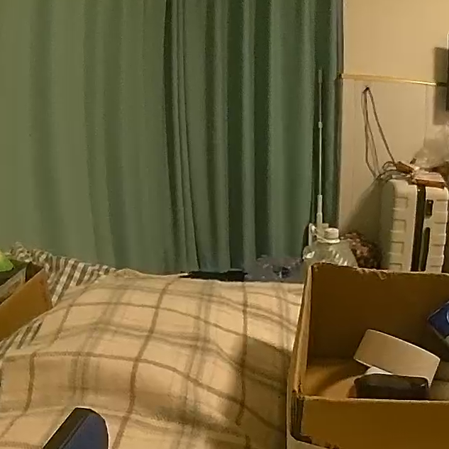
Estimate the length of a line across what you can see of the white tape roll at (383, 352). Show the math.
Physical size: about 7.1 cm
Opposite edges: (359, 344), (435, 370)
Apparent size = sqrt((435 - 359)^2 + (370 - 344)^2) = 80 px
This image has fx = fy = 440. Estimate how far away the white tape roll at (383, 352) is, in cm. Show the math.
Distance from the camera = focal length * physical size / apparent size = 440 * 7.1 / 80 = 39.0 cm
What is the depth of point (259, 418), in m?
0.344
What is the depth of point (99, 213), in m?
1.450
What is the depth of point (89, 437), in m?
0.095
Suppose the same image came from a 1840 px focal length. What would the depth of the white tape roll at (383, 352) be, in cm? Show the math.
Distance from the camera = focal length * physical size / apparent size = 1840 * 7.1 / 80 = 163.3 cm
